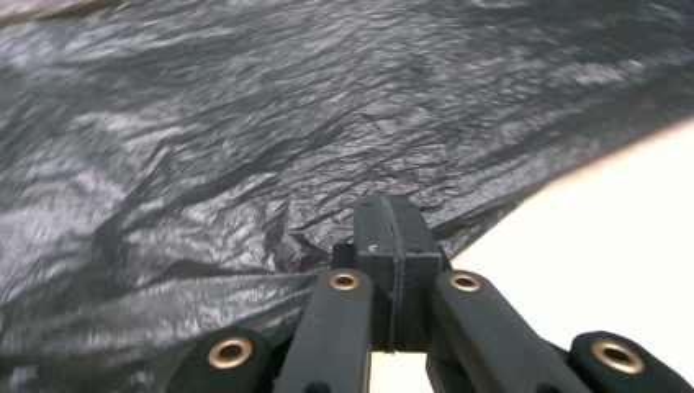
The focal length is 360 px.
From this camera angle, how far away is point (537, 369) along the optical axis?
5.2cm

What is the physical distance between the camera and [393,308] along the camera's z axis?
0.085 meters

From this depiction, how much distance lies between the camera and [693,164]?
14.8 centimetres

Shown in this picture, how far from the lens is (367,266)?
8.4 centimetres

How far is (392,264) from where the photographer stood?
8.3 cm
